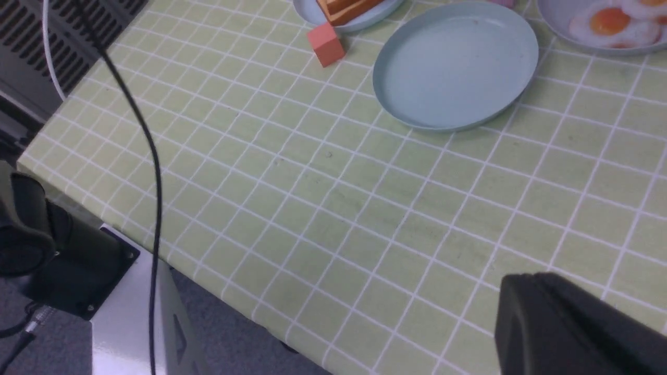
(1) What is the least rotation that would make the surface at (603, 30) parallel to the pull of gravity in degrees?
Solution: 87 deg.
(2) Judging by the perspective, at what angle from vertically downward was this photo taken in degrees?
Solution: 36 deg.
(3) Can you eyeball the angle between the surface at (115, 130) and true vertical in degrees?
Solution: 90 deg.
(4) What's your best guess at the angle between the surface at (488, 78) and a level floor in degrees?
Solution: 1 deg.
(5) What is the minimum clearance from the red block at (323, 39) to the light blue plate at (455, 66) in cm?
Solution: 5.8 centimetres.
